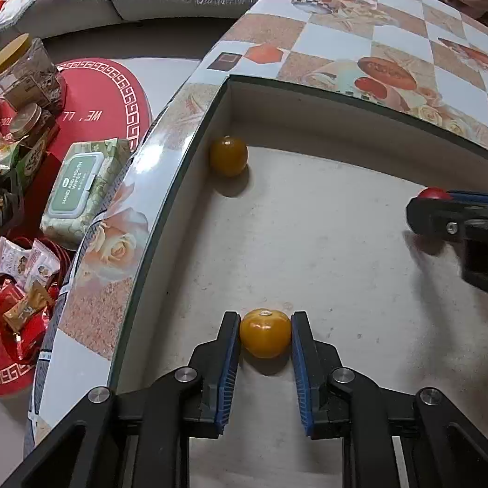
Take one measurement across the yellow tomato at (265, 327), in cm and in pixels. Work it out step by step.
True size: about 2.1 cm
Edges: (265, 308), (265, 358)
Size in the image = 358 - 308 = 50 px
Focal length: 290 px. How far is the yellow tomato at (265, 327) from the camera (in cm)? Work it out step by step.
Depth = focal length * true size / size in the image = 290 * 2.1 / 50 = 12.2 cm
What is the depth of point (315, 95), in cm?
14.1
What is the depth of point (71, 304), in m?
0.135
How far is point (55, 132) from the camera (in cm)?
40.3
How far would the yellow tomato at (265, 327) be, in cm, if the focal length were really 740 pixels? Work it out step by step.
Depth = focal length * true size / size in the image = 740 * 2.1 / 50 = 31.1 cm
